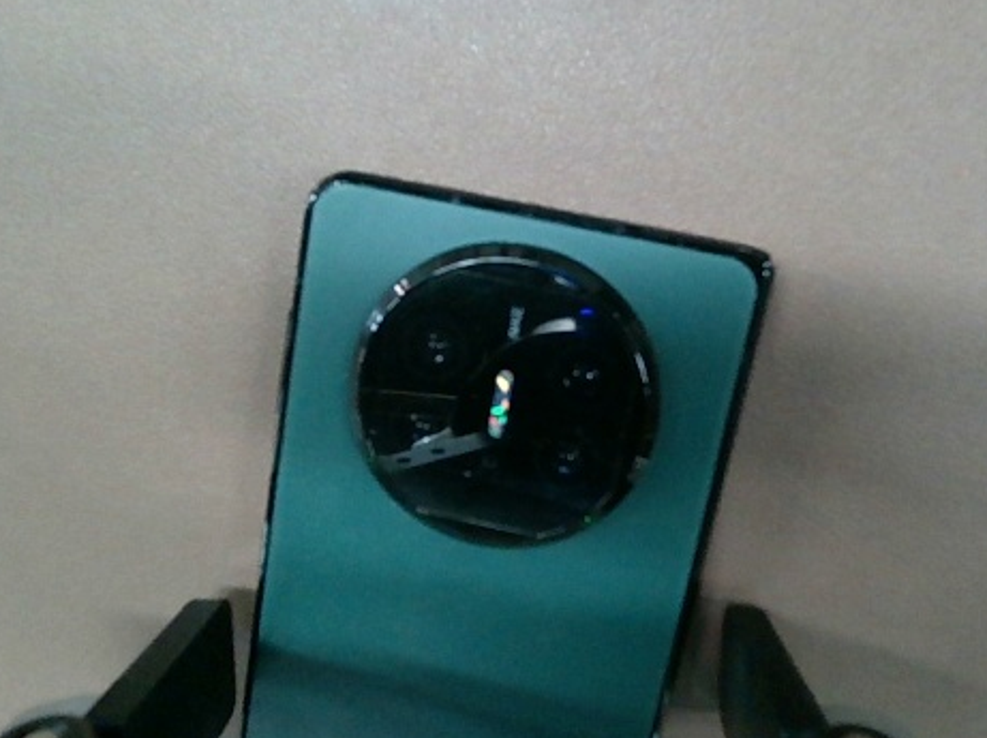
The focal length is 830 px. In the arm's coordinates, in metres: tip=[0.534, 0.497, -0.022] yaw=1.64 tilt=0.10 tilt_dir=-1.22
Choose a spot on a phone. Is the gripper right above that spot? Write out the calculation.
Phone: at (512, 379)
Spot straight below the gripper: (483, 625)
Offset right in the image ≈ 0.011 m
Offset up in the image ≈ 0.055 m
Image right, in the arm's axes = (cos(yaw), sin(yaw)) = (cos(1.64), sin(1.64)) = (-0.069, 0.998)
Image up, in the arm's axes = (-sin(yaw), cos(yaw)) = (-0.998, -0.069)
Move = offset right × image right + offset up × image up = 0.011 × (-0.069, 0.998) + 0.055 × (-0.998, -0.069) = (-0.056, 0.007) m
Goal = tip + move = (0.534, 0.497) + (-0.056, 0.007) = (0.478, 0.504) m
Distance to move = √((-0.056)² + 0.007²) = 0.056 m
Lined up (within 0.02 m)? 0.056 ≥ 0.02, so no
